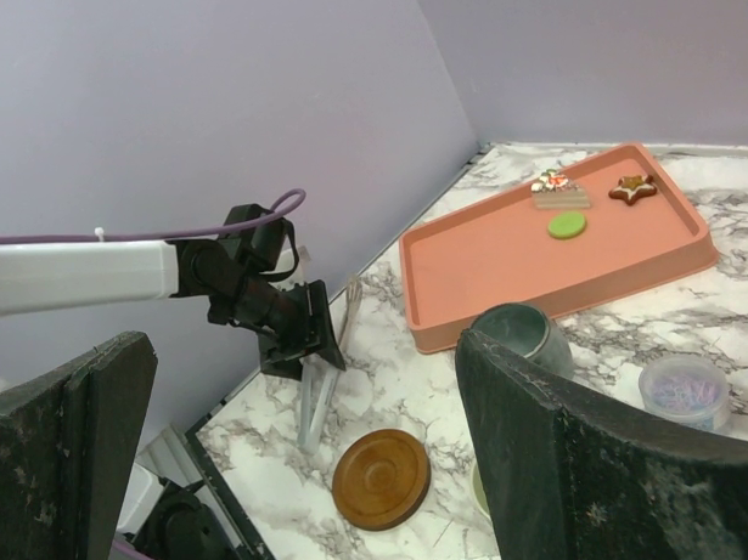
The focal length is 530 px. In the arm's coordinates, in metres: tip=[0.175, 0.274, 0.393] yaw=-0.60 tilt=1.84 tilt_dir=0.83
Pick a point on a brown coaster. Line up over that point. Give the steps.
Brown coaster: at (380, 484)
Spot straight below the gripper: below the image
Error right in the image ≈ -0.124 m
Error up in the image ≈ 0.226 m
Image right, in the arm's axes = (cos(yaw), sin(yaw)) = (cos(-0.60), sin(-0.60)) = (0.825, -0.565)
Image up, in the arm's axes = (-sin(yaw), cos(yaw)) = (0.565, 0.825)
Move = error right × image right + error up × image up = -0.124 × (0.825, -0.565) + 0.226 × (0.565, 0.825) = (0.025, 0.257) m
New position = tip + move = (0.175, 0.274) + (0.025, 0.257) = (0.200, 0.531) m
Length of the move = √(0.025² + 0.257²) = 0.258 m
Lined up before moving (within 0.02 m)? 0.258 ≥ 0.02, so no
